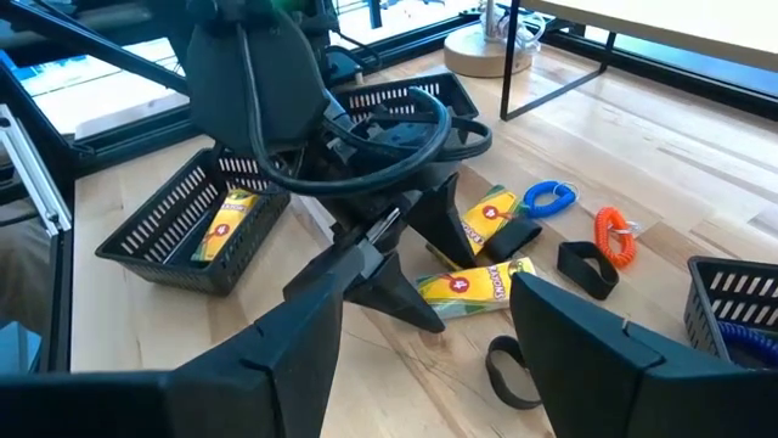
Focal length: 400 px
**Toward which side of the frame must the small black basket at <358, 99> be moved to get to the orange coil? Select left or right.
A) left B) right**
B) right

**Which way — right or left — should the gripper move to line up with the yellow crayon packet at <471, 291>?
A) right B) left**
A) right

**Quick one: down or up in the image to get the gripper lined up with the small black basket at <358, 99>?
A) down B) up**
B) up

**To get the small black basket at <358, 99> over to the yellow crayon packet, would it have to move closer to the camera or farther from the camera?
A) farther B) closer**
B) closer

